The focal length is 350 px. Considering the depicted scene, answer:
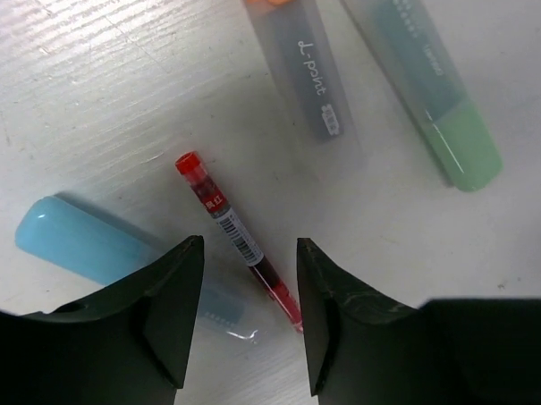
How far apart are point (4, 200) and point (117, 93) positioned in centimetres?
6.1

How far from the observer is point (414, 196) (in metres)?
0.181

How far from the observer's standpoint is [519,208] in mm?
203

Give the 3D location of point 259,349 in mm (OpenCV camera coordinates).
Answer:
(-6, 81, 192)

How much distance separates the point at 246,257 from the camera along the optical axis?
0.532ft

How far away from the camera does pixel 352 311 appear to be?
0.072m

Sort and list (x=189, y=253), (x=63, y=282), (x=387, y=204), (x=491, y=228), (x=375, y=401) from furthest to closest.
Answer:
(x=491, y=228) > (x=387, y=204) > (x=63, y=282) > (x=189, y=253) > (x=375, y=401)

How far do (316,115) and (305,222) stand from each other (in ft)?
0.171

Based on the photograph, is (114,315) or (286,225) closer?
(114,315)

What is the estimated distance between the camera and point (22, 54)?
0.384ft

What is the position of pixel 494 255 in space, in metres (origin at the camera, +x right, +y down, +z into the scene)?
(0.135, 0.032, 0.212)

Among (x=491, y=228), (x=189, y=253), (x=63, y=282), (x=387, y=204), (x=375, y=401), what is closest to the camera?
(x=375, y=401)

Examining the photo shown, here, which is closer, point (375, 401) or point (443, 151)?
point (375, 401)

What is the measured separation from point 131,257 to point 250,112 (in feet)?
0.249

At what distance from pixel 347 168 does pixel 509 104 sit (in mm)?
90

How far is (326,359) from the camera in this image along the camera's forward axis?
3.20 inches

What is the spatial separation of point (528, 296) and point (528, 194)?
79 mm

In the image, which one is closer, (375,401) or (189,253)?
(375,401)

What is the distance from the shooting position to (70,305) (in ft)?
0.250

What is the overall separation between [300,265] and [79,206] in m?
0.092

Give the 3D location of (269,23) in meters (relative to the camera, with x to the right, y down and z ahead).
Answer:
(0.000, -0.067, 0.131)

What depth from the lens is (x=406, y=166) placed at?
0.173m

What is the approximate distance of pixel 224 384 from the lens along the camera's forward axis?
195 millimetres
